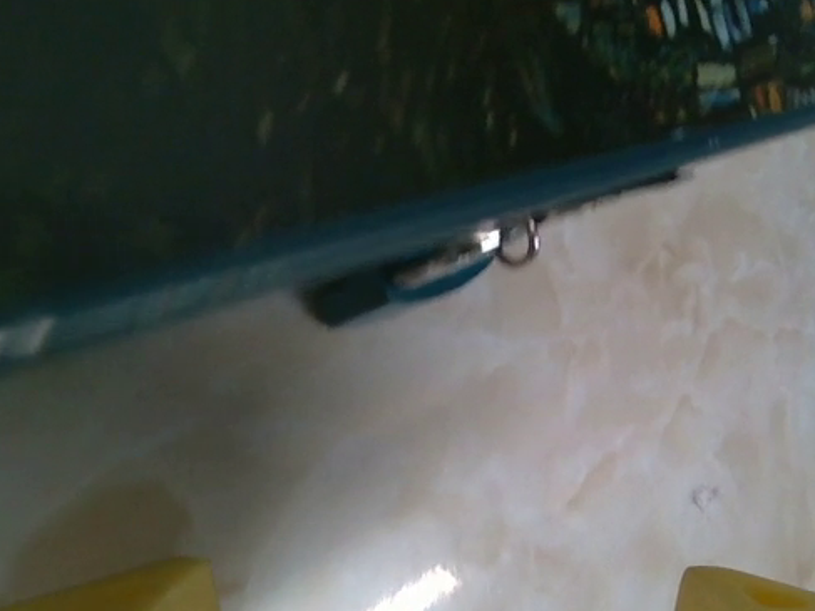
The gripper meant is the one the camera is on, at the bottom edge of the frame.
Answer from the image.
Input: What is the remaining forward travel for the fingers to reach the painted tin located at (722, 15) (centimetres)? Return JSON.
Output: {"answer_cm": 1.5}
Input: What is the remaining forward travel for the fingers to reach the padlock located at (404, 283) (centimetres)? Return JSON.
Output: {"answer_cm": 2.9}
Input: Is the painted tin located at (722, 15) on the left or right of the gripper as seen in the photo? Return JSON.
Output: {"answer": "right"}
